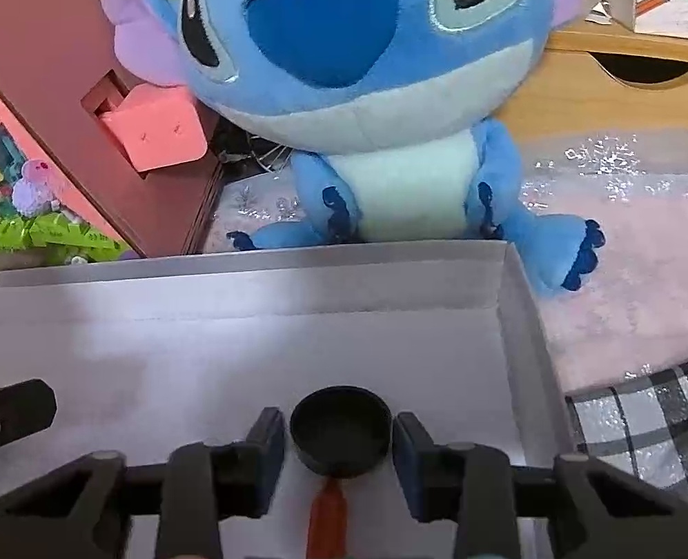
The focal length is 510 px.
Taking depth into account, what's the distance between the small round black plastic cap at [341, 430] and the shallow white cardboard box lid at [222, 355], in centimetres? 6.3
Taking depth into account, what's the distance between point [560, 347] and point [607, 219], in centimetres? 9.1
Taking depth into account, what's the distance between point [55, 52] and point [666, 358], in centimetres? 29.0
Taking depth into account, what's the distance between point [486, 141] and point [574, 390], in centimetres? 10.3
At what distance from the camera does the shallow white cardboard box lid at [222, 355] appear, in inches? 7.9
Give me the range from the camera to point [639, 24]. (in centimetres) 23.2
